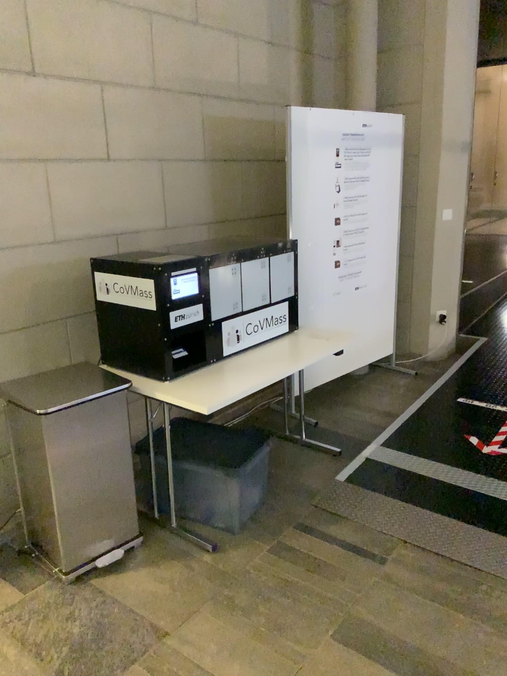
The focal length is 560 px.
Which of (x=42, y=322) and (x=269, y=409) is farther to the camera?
(x=269, y=409)

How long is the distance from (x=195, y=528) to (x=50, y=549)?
0.63m

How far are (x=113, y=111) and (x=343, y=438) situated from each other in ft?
7.45

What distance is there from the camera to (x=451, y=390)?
3883 mm

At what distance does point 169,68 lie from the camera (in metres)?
3.28

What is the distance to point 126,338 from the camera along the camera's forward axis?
2.52m

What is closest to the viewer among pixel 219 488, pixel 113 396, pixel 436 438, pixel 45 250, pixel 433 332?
pixel 113 396

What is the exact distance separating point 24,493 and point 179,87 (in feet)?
7.96

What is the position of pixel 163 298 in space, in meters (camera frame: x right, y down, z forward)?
(-0.38, -0.14, 2.40)

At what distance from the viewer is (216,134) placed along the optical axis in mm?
3695

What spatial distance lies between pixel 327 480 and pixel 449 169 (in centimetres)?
272

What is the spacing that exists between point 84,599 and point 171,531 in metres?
0.52

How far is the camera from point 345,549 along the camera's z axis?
7.87 ft

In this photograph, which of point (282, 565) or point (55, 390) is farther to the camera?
point (55, 390)

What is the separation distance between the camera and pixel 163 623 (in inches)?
79.7

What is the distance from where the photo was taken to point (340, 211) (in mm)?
3742

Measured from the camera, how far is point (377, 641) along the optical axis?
1921mm

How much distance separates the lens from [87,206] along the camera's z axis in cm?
297

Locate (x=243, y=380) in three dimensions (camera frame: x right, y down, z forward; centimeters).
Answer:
(-4, 21, 242)

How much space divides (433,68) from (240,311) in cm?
265

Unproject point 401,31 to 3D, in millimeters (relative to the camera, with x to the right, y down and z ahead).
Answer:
(1113, -2232, 4199)

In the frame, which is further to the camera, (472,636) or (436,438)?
(436,438)

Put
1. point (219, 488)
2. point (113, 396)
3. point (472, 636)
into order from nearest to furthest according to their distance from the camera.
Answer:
1. point (472, 636)
2. point (113, 396)
3. point (219, 488)
